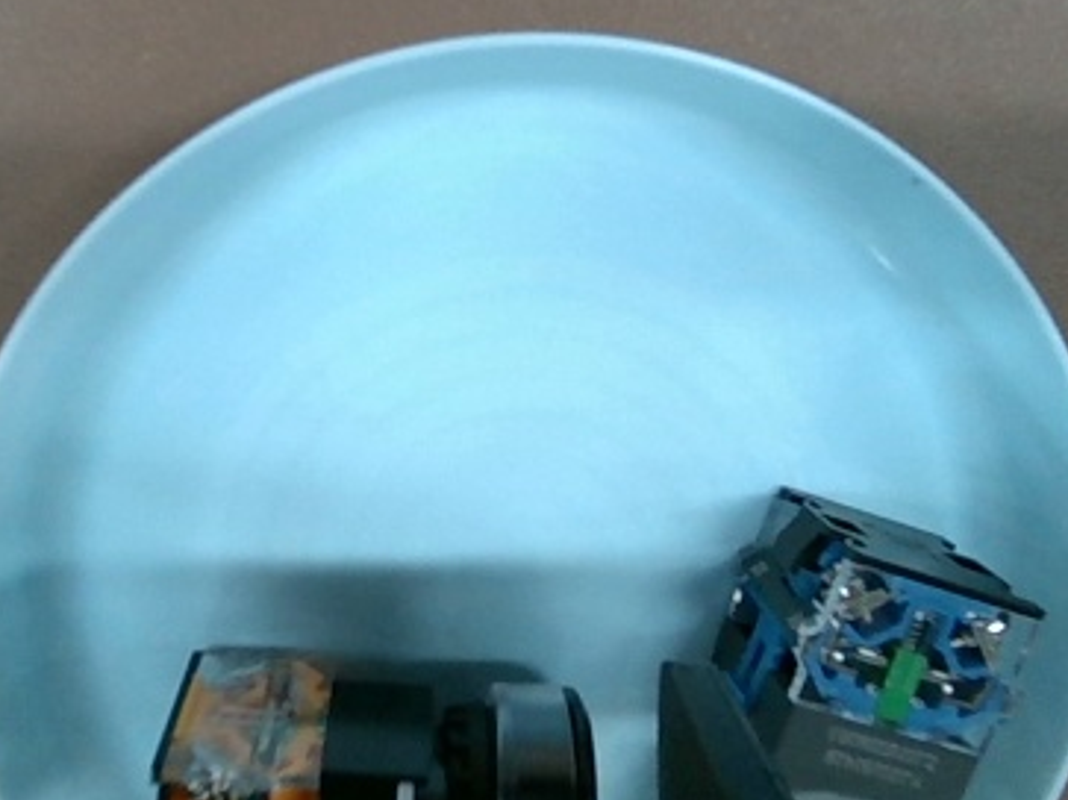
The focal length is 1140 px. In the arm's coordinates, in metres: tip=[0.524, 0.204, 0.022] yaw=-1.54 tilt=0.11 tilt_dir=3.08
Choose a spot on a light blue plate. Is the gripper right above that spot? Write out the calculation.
Light blue plate: pixel (445, 363)
Spot straight below the gripper: (342, 582)
Gap right in the image ≈ 0.018 m
Gap up in the image ≈ 0.038 m
Image right, in the arm's axes = (cos(yaw), sin(yaw)) = (cos(-1.54), sin(-1.54)) = (0.031, -1.000)
Image up, in the arm's axes = (-sin(yaw), cos(yaw)) = (1.000, 0.031)
Move = gap right × image right + gap up × image up = 0.018 × (0.031, -1.000) + 0.038 × (1.000, 0.031) = (0.039, -0.017) m
Target = tip + move = (0.524, 0.204) + (0.039, -0.017) = (0.563, 0.187) m
Distance to move = √(0.039² + (-0.017)²) = 0.043 m
Lined up (within 0.02 m)? 0.043 ≥ 0.02, so no
